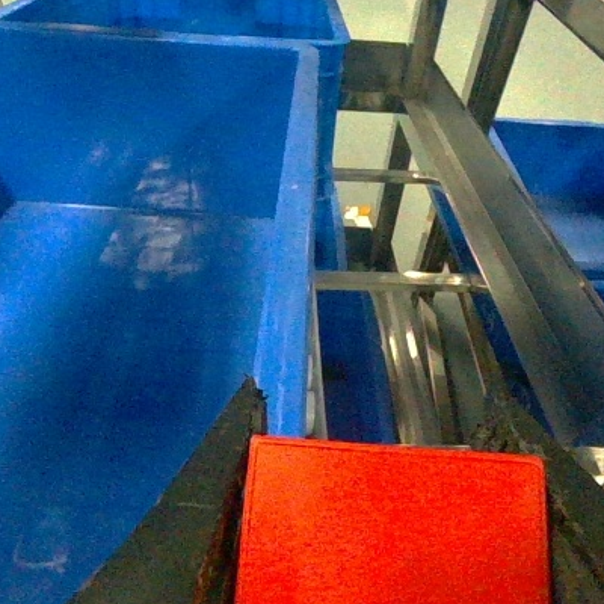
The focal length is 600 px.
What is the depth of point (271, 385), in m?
0.206
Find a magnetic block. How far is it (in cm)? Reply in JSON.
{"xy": [393, 526], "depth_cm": 6.8}
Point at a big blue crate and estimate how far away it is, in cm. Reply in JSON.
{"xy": [47, 345], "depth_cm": 44.7}
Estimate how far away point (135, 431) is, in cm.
39.5
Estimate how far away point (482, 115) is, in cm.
98.9
